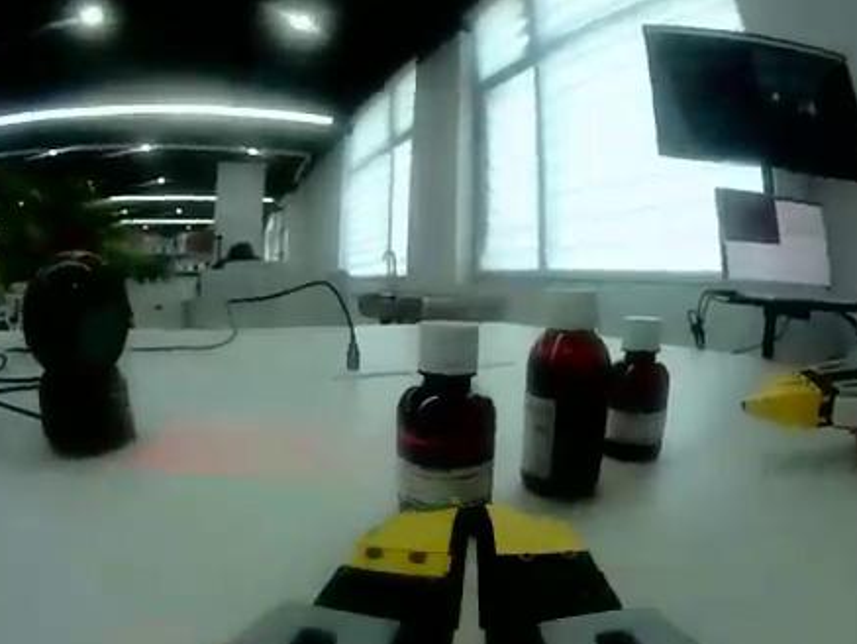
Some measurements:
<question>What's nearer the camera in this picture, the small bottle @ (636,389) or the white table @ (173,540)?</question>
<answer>The white table.</answer>
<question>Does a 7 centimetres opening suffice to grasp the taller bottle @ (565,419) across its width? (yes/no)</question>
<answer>Yes.</answer>
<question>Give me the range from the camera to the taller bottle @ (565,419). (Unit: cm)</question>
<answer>Roughly 21.0 centimetres.</answer>
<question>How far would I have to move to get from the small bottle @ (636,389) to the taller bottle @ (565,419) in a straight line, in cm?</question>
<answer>Roughly 7.5 centimetres.</answer>
